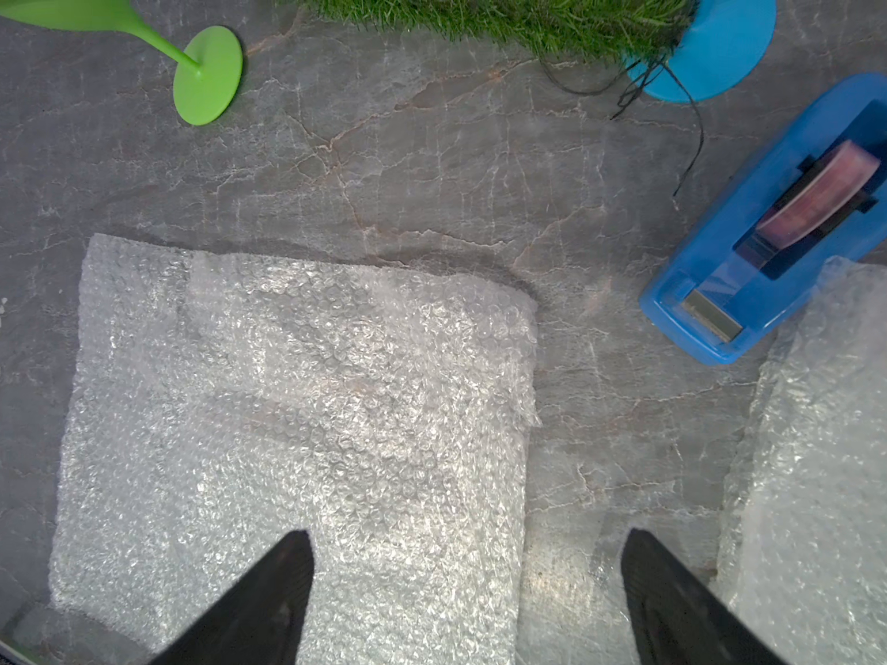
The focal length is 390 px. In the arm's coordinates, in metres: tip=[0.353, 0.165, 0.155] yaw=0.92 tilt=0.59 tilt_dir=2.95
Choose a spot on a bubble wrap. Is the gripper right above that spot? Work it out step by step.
Bubble wrap: at (290, 394)
Where the gripper would land: (533, 442)
Error right in the image ≈ -0.175 m
Error up in the image ≈ 0.020 m
Image right, in the arm's axes = (cos(yaw), sin(yaw)) = (cos(0.92), sin(0.92)) = (0.606, 0.796)
Image up, in the arm's axes = (-sin(yaw), cos(yaw)) = (-0.796, 0.606)
Move = error right × image right + error up × image up = -0.175 × (0.606, 0.796) + 0.020 × (-0.796, 0.606) = (-0.122, -0.127) m
Goal = tip + move = (0.353, 0.165) + (-0.122, -0.127) = (0.231, 0.038) m
Length of the move = √((-0.122)² + (-0.127)²) = 0.176 m
Lined up (within 0.02 m)? 0.176 ≥ 0.02, so no
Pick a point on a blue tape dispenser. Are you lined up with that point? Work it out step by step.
Blue tape dispenser: at (861, 159)
Where the gripper would land: (533, 442)
Error right in the image ≈ 0.128 m
Error up in the image ≈ 0.116 m
Image right, in the arm's axes = (cos(yaw), sin(yaw)) = (cos(0.92), sin(0.92)) = (0.606, 0.796)
Image up, in the arm's axes = (-sin(yaw), cos(yaw)) = (-0.796, 0.606)
Move = error right × image right + error up × image up = 0.128 × (0.606, 0.796) + 0.116 × (-0.796, 0.606) = (-0.015, 0.172) m
Goal = tip + move = (0.353, 0.165) + (-0.015, 0.172) = (0.338, 0.337) m
Length of the move = √((-0.015)² + 0.172²) = 0.173 m
Lined up (within 0.02 m)? 0.173 ≥ 0.02, so no
